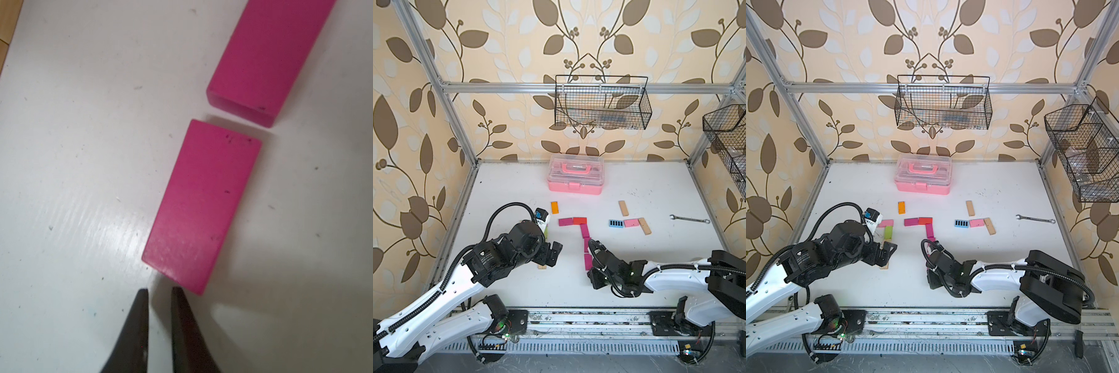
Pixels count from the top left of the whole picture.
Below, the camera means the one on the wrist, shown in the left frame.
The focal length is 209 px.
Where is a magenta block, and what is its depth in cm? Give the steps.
Pixel: (203, 206)
Edges: (169, 278), (228, 129)
Apparent size = √((228 - 169)² + (278 - 129)²) = 160 px
Physical size ≈ 6.2 cm
Depth = focal length · physical size / apparent size = 209 · 6.2 / 160 = 8.1 cm
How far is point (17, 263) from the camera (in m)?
0.133
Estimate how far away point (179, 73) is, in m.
0.104
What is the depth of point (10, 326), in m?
0.133
